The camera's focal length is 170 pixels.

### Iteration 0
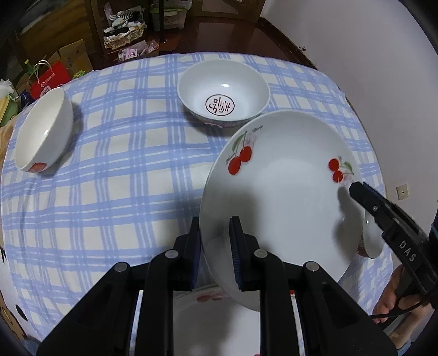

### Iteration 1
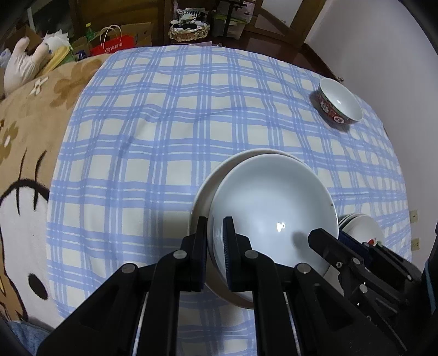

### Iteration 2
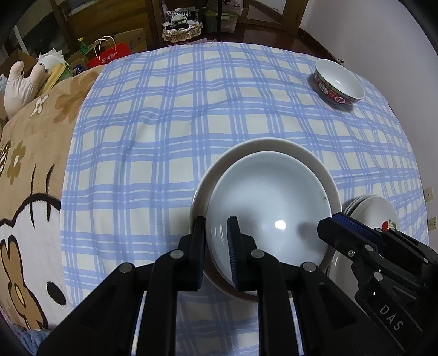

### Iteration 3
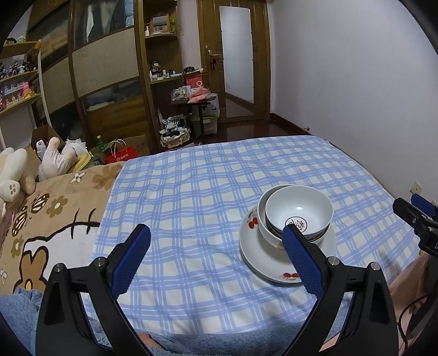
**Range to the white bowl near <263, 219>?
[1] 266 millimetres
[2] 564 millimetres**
[1] 266 millimetres

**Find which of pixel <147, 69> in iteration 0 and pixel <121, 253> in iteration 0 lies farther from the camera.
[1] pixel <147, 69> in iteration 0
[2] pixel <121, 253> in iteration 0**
[1] pixel <147, 69> in iteration 0

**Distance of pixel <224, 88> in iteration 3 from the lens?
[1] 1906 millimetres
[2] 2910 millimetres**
[1] 1906 millimetres

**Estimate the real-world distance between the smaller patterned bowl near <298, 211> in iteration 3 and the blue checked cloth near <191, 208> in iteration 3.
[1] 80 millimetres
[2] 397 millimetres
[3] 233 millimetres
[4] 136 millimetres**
[3] 233 millimetres

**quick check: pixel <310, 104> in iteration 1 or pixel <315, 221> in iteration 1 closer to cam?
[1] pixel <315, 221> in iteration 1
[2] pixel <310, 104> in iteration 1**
[1] pixel <315, 221> in iteration 1

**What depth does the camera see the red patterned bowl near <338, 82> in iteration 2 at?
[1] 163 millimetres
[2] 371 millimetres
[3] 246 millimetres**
[3] 246 millimetres

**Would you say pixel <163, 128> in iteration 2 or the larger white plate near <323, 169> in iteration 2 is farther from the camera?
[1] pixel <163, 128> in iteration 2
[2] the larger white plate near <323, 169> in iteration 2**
[1] pixel <163, 128> in iteration 2

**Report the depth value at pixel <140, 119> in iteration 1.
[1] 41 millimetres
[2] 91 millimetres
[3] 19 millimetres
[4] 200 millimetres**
[4] 200 millimetres

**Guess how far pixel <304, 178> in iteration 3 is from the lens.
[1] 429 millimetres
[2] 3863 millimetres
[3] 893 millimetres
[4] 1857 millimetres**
[1] 429 millimetres

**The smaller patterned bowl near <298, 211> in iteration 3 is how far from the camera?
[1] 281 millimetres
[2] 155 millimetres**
[1] 281 millimetres

